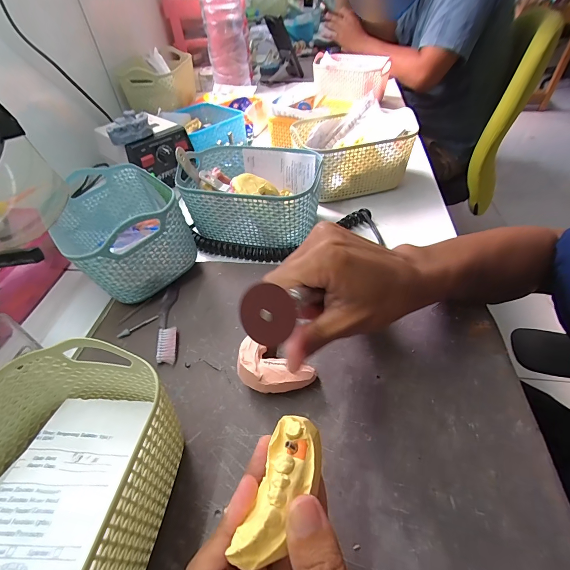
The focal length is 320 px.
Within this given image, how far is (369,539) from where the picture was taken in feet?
0.64

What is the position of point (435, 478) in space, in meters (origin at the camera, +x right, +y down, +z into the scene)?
(0.104, 0.133, 0.217)

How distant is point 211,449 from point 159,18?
947mm

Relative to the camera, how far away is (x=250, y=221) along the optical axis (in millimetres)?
363

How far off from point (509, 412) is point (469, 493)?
0.07 m

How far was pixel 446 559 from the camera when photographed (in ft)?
0.62

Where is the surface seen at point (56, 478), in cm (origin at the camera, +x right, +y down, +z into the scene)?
(-13.9, 11.7, 19.1)

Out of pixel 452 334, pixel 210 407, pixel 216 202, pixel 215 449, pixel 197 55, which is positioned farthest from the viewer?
pixel 197 55

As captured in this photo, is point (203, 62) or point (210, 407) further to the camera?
point (203, 62)

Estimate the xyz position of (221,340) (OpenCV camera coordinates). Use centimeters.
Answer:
(-6.1, 5.4, 30.6)

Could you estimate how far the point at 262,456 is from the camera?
6.81 inches

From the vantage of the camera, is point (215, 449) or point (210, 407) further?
point (210, 407)

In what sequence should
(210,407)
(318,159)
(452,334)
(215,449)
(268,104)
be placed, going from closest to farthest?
(215,449), (210,407), (452,334), (318,159), (268,104)

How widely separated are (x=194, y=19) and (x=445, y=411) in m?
0.93

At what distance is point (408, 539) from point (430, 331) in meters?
0.17

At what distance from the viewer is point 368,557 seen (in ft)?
0.62

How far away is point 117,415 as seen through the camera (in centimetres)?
22.8

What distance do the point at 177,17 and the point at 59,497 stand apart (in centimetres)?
95.4

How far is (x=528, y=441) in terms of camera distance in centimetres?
22.9

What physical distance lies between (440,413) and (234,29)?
2.779 ft

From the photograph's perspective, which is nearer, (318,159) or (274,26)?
(318,159)

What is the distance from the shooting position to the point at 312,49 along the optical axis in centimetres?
112.4

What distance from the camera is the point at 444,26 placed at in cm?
81.5
